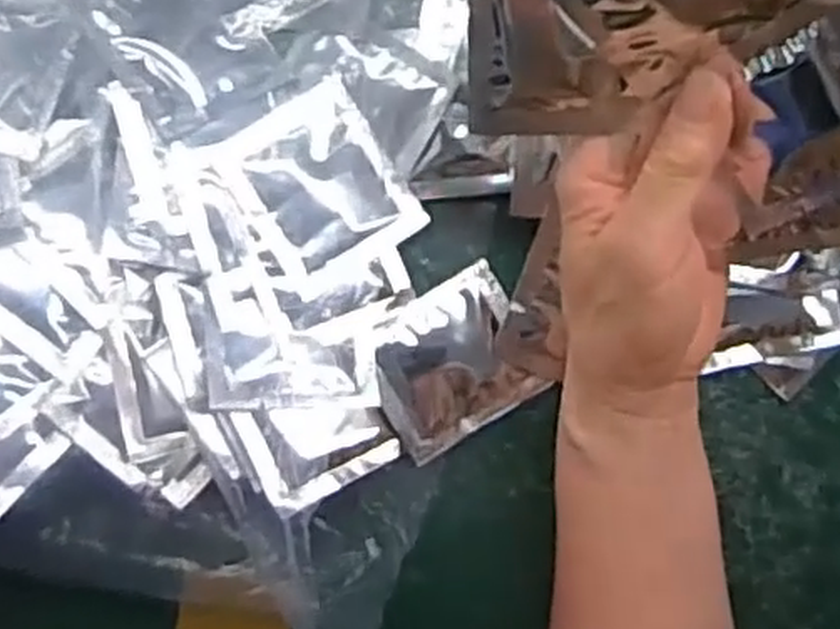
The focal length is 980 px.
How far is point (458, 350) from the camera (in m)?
0.417
